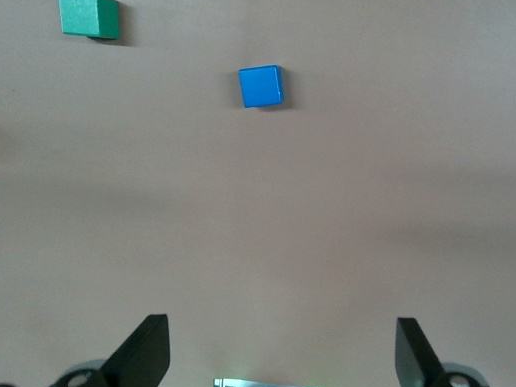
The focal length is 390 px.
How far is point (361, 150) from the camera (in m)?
0.574
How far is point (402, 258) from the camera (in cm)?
62.5
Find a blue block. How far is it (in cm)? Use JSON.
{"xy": [262, 84], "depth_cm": 50.4}
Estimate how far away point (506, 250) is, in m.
0.617
